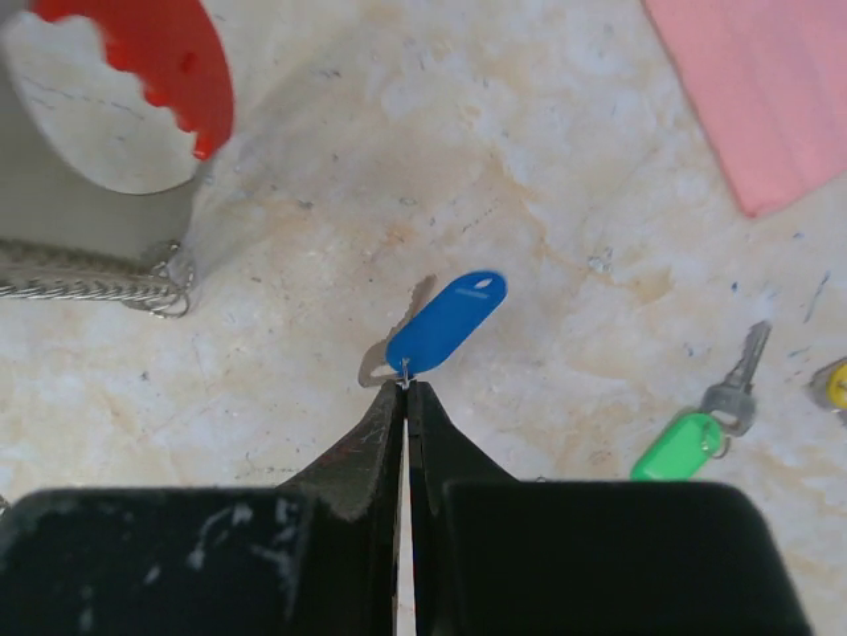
- In a sideways sweep starting at the far right edge of the camera view, does the gripper line up with the bare silver key at <728, 400> after or before its current spot?
= before
- To get the bare silver key at <728, 400> more centred, should the arm rotate the camera a bit left?
= no
